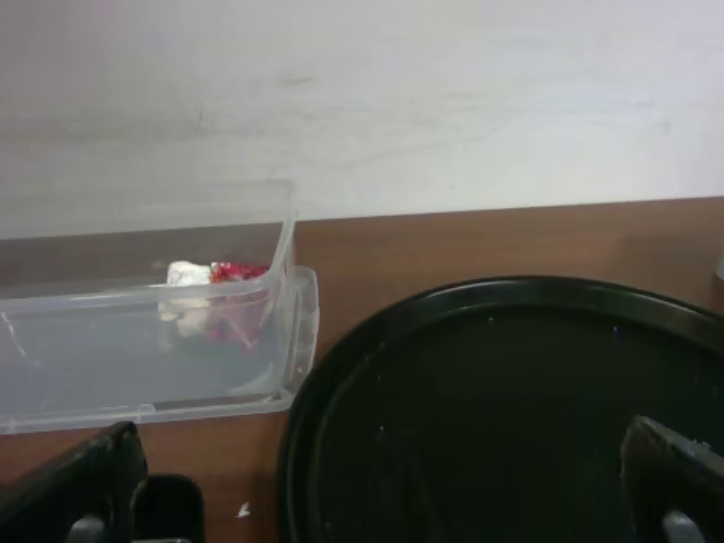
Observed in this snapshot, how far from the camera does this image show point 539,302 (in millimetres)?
427

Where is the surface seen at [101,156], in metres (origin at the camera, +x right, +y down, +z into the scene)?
(-0.308, -0.137, 0.594)

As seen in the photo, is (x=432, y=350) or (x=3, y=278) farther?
(x=3, y=278)

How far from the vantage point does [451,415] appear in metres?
0.328

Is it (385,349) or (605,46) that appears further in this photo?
(605,46)

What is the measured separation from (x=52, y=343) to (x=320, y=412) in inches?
6.81

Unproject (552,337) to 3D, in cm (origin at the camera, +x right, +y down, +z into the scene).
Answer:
(15.6, 5.4, 39.3)

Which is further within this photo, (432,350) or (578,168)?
(578,168)

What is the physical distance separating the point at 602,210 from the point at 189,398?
21.06 inches

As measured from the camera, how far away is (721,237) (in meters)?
0.532

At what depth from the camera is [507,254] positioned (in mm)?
526

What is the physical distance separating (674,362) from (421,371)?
0.191 metres

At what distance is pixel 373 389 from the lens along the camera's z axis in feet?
1.160

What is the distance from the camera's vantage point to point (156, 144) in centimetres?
58.9

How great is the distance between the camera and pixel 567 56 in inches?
21.86

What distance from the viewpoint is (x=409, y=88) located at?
0.567 m

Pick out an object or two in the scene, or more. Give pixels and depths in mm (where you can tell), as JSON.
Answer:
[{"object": "big round black tray", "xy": [551, 394], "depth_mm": 339}, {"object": "tissue", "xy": [186, 279]}, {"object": "wrapper", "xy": [242, 275]}]

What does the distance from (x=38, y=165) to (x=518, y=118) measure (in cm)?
57.7
